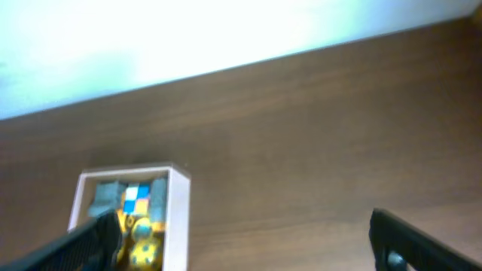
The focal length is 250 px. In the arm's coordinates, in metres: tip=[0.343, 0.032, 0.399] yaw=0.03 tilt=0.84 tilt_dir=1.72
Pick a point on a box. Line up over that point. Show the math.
Box: at (143, 172)
Going straight down, the gripper lands at: (269, 236)
Offset right in the picture ≈ -0.232 m
Offset up in the picture ≈ 0.111 m
Picture right, in the arm's axes = (cos(yaw), sin(yaw)) = (cos(0.03), sin(0.03)) = (1.000, 0.030)
Picture up, in the arm's axes = (-sin(yaw), cos(yaw)) = (-0.030, 1.000)
Move = offset right · picture right + offset up · picture up = -0.232 · (1.000, 0.030) + 0.111 · (-0.030, 1.000) = (-0.235, 0.104) m
Target = tip + move = (0.343, 0.032) + (-0.235, 0.104) = (0.108, 0.136) m
Distance to move = √((-0.235)² + 0.104²) = 0.257 m
Already lined up (within 0.02 m)? 0.257 ≥ 0.02, so no
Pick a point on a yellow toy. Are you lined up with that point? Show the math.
Yellow toy: at (146, 254)
Going straight down, the gripper lands at: (269, 236)
Offset right in the picture ≈ -0.213 m
Offset up in the picture ≈ -0.031 m
Picture right, in the arm's axes = (cos(yaw), sin(yaw)) = (cos(0.03), sin(0.03)) = (1.000, 0.030)
Picture up, in the arm's axes = (-sin(yaw), cos(yaw)) = (-0.030, 1.000)
Move = offset right · picture right + offset up · picture up = -0.213 · (1.000, 0.030) + (-0.031) · (-0.030, 1.000) = (-0.212, -0.037) m
Target = tip + move = (0.343, 0.032) + (-0.212, -0.037) = (0.131, -0.005) m
Distance to move = √((-0.212)² + (-0.037)²) = 0.215 m
Lined up (within 0.02 m)? 0.215 ≥ 0.02, so no
